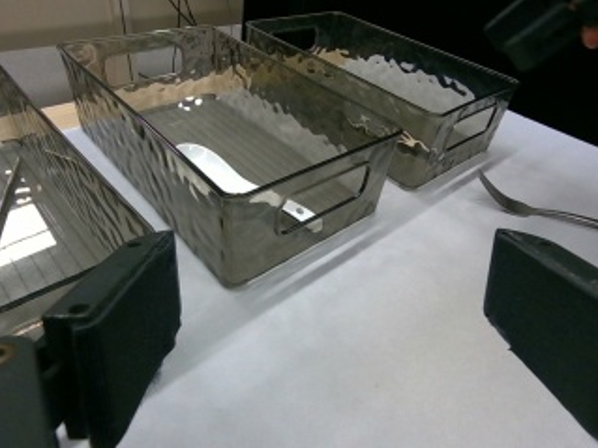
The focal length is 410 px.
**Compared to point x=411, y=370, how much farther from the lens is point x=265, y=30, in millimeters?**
Around 247 mm deeper.

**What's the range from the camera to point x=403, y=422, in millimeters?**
210 mm, roughly.

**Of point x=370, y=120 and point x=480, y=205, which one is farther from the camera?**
My answer is point x=480, y=205.

